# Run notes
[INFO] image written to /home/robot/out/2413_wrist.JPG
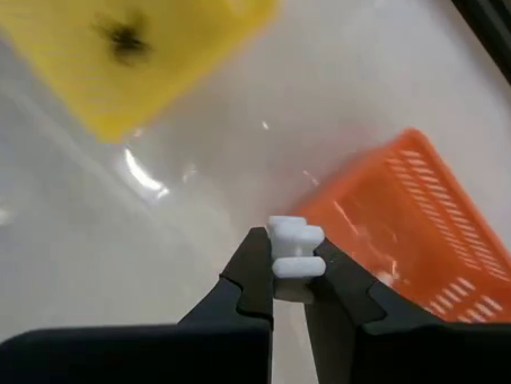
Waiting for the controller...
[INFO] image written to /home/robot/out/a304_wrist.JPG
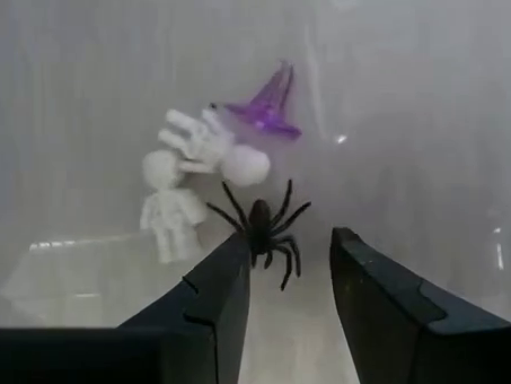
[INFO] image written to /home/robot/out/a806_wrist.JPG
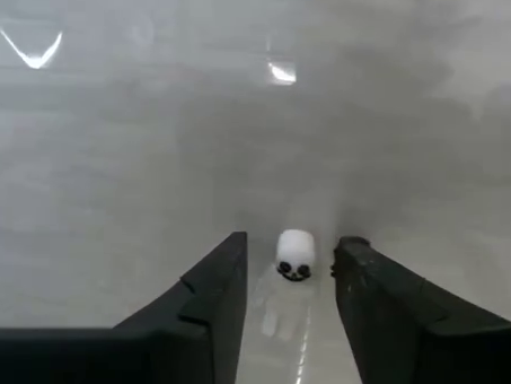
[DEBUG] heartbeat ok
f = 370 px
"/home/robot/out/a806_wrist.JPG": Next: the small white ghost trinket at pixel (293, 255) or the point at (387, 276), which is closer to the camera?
The point at (387, 276)

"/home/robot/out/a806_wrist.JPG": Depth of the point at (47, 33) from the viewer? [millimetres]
101 millimeters

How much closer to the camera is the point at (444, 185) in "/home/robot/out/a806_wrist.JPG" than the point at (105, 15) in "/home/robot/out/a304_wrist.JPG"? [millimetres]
31 millimeters

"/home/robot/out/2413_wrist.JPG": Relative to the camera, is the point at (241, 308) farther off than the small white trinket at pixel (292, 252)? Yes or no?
No

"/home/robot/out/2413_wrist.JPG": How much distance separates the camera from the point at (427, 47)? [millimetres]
252 millimeters

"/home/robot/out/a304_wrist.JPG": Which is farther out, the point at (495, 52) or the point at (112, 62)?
The point at (112, 62)

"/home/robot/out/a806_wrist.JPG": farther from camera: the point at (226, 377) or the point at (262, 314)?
The point at (262, 314)

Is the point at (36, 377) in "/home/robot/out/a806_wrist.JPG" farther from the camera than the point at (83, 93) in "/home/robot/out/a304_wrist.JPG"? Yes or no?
No

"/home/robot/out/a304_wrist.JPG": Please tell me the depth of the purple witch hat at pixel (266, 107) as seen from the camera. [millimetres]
108 millimeters

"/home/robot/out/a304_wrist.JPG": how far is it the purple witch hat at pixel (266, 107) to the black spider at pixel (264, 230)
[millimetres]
36 millimeters

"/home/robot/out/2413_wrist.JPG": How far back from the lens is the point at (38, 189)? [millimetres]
243 millimeters

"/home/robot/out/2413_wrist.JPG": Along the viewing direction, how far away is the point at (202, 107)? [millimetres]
244 millimeters

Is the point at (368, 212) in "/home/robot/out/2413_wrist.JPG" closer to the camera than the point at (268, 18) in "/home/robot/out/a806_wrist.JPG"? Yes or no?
No

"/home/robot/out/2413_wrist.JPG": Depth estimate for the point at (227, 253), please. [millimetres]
266 millimeters

